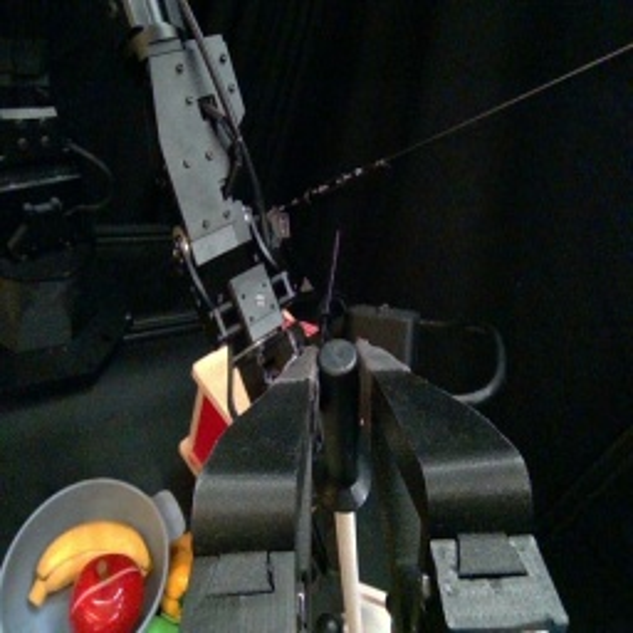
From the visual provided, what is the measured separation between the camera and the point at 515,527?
72 mm

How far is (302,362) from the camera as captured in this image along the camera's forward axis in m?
0.124

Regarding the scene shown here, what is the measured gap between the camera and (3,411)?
39.0cm

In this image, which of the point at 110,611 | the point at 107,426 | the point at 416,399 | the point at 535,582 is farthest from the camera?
the point at 107,426

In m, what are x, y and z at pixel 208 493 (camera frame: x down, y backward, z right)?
(0.024, -0.073, -0.020)

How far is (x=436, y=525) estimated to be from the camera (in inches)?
2.82

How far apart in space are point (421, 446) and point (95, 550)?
34.3cm

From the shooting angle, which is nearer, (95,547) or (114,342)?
(95,547)

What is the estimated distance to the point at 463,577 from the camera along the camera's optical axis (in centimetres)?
6.8

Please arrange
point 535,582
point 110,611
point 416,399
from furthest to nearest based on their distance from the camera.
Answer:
point 110,611, point 416,399, point 535,582

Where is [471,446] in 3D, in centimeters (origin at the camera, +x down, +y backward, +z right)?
(1.8, -7.8, 3.1)

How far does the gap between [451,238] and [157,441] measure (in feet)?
1.320

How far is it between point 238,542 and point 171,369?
459mm

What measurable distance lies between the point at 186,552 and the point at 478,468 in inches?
13.45

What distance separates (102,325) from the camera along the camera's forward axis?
1.565ft

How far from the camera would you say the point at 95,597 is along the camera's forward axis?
290 millimetres

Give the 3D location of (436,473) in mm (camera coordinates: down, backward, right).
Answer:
(21, -73, 23)

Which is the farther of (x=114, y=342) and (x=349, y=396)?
(x=114, y=342)

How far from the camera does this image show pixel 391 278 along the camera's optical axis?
0.573 m

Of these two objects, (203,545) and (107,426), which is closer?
(203,545)

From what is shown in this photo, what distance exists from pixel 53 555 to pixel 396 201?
48.5 cm

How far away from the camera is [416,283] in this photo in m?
0.545
